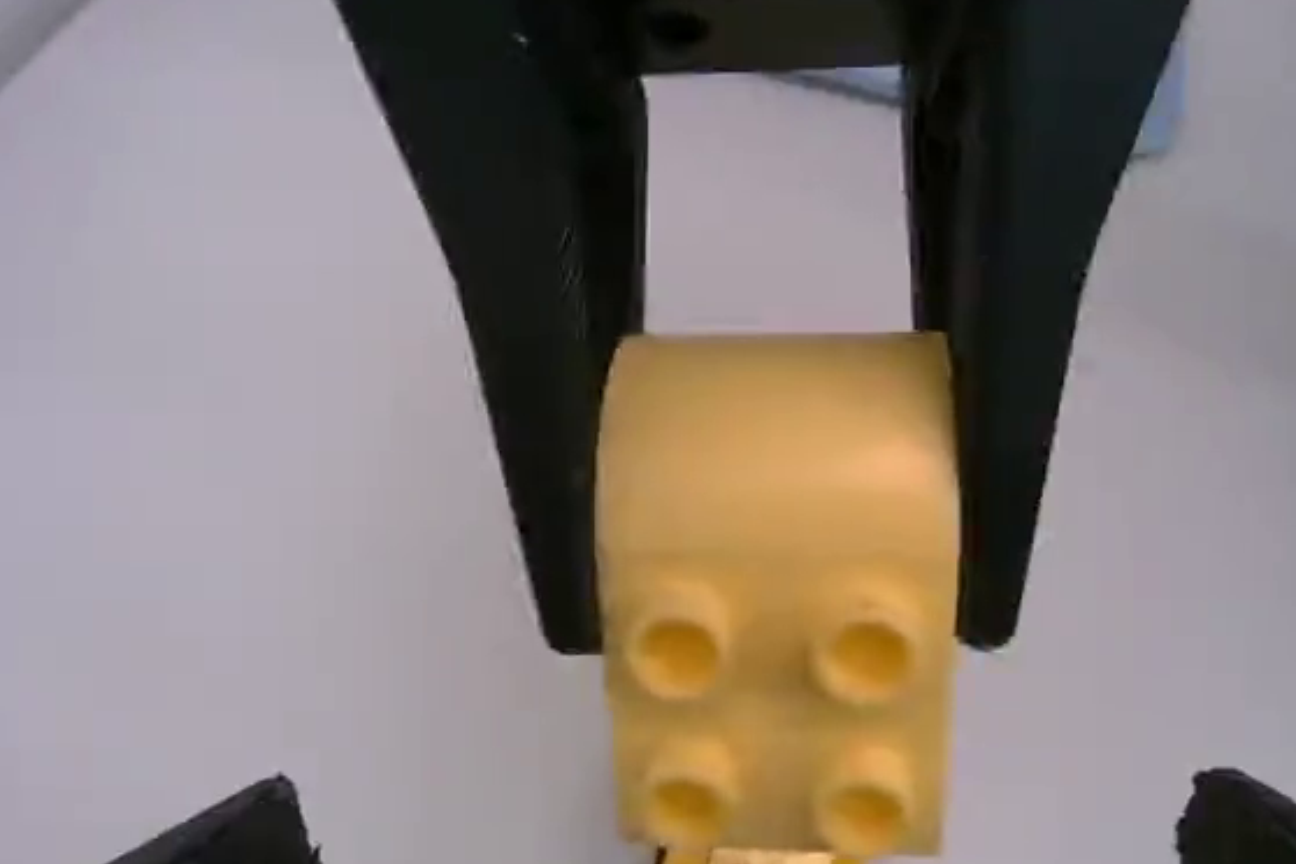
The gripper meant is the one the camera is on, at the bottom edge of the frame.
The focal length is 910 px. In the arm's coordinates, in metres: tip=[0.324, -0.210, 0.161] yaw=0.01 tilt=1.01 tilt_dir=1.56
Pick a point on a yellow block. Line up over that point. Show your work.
Yellow block: at (776, 474)
Spot straight below the gripper: (749, 825)
Gap right in the image ≈ 0.001 m
Gap up in the image ≈ 0.021 m
Image right, in the arm's axes = (cos(yaw), sin(yaw)) = (cos(0.01), sin(0.01)) = (1.000, 0.010)
Image up, in the arm's axes = (-sin(yaw), cos(yaw)) = (-0.010, 1.000)
Move = gap right · image right + gap up · image up = 0.001 · (1.000, 0.010) + 0.021 · (-0.010, 1.000) = (0.001, 0.021) m
Target = tip + move = (0.324, -0.210) + (0.001, 0.021) = (0.325, -0.189) m
Distance to move = √(0.001² + 0.021²) = 0.021 m
Lined up before the move (within 0.02 m)? 0.021 ≥ 0.02, so no
